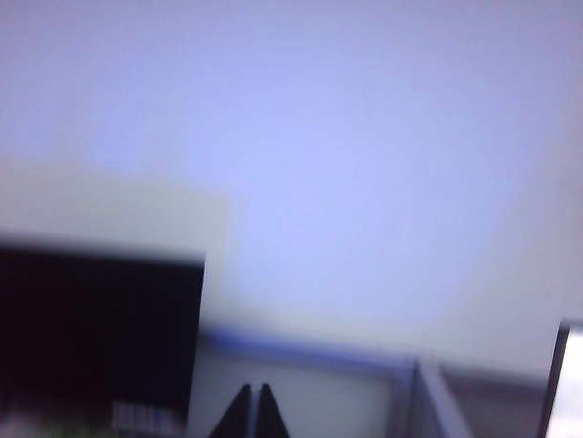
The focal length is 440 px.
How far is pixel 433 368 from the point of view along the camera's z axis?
801mm

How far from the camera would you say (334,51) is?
0.819 metres

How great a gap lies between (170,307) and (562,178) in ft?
2.402

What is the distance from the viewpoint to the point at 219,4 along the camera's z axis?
0.840 m

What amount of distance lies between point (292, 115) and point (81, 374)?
0.612 meters

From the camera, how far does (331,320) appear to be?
0.869 meters

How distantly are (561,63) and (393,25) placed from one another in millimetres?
301

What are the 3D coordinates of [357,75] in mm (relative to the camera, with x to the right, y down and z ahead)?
(123, -268, 817)

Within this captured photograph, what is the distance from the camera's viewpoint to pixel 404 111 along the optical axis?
810 millimetres

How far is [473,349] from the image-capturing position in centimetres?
83.8

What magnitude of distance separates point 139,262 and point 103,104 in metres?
0.349

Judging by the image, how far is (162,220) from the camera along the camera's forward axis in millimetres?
898

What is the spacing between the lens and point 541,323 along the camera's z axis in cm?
81.7

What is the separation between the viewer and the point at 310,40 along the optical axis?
0.823m

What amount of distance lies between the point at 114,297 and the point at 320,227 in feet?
1.292

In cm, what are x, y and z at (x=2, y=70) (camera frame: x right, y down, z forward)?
(-59.7, -30.6, 90.9)

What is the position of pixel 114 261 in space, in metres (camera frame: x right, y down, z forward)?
(-0.308, 0.074, 0.768)

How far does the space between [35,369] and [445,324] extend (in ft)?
2.512
